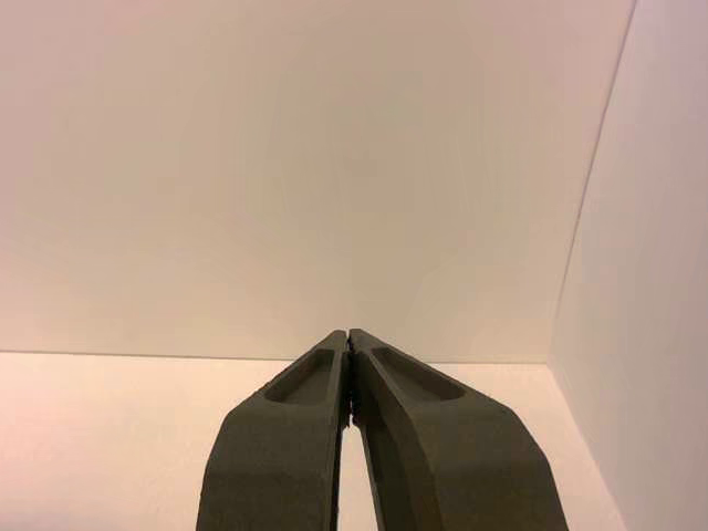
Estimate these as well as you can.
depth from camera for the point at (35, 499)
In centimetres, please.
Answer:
38.2
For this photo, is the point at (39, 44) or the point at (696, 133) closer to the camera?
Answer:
point at (696, 133)
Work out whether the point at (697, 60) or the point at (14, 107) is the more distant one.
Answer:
point at (14, 107)
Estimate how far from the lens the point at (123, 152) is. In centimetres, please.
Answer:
41.8
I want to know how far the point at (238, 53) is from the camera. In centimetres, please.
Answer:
37.8
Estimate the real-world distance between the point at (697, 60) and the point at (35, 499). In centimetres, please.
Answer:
60.2
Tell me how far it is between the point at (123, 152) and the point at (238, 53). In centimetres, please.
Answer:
14.2
